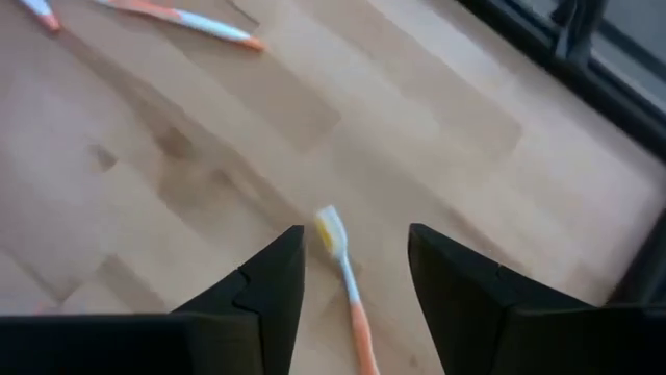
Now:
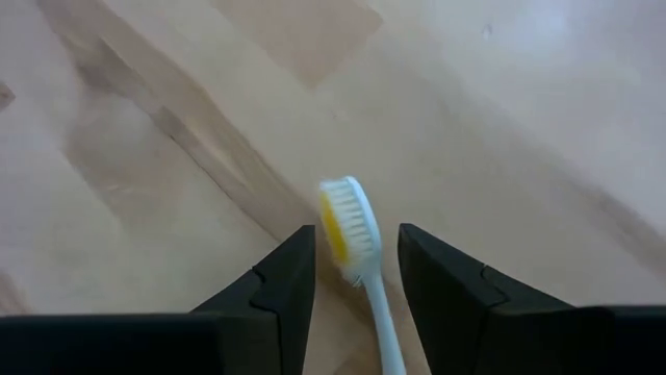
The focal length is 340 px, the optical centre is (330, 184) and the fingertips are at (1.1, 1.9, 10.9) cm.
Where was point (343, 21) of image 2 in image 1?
[319, 116]
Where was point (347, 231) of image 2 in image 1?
[330, 233]
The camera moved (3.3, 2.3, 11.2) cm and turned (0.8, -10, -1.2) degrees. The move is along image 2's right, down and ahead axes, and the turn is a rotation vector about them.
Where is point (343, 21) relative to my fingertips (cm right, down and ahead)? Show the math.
Match in image 1: (319, 116)
Lens distortion: small
With the camera's turn undone = (319, 116) rotated by (-0.8, 10, 1.2) degrees = (380, 121)
Shift in y = 121 − 21 = 100 px
Pixels from centre = 121 − 184 = -63 px
Depth = (focal length × move down − pixels from centre × move ahead) ÷ shift = (340 × 2.3 − (-63) × 11.2) ÷ 100 = (782 − (-705.6)) ÷ 100 = 1487.6 ÷ 100 = 14.9 cm
Right of the camera = (x − centre x) × depth ÷ focal length = (343 − 330) × 14.9 ÷ 340 = 0.6 cm
Down from the camera = (y − centre y) × depth ÷ focal length = (21 − 184) × 14.9 ÷ 340 = -7.1 cm
Offset = (right, down, depth) − fingertips = (0.6, -7.1, 14.9) − (1.1, 1.9, 10.9) = (-0.5, -9.0, 4.0) cm
Is that point where the fingertips would close? no
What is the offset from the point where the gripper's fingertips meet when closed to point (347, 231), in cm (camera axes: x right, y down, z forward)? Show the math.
Match in image 1: (330, 233)
Lens distortion: small
With the camera's turn undone = (330, 233) rotated by (-0.8, 10, 1.2) degrees = (389, 239)
Shift in x = 389 − 347 = 42 px
Pixels from centre = 389 − 330 = 59 px
Depth = (focal length × move right − pixels from centre × move ahead) ÷ shift = (340 × 3.3 − 59 × 11.2) ÷ 42 = (1122 − 660.8) ÷ 42 = 461.2 ÷ 42 = 11.0 cm
Right of the camera = (x − centre x) × depth ÷ focal length = (347 − 330) × 11.0 ÷ 340 = 0.6 cm
Down from the camera = (y − centre y) × depth ÷ focal length = (231 − 184) × 11.0 ÷ 340 = 1.5 cm
Offset = (right, down, depth) − fingertips = (0.6, 1.5, 11.0) − (1.1, 1.9, 10.9) = (-0.5, -0.4, 0.1) cm
Is that point where the fingertips would close? yes
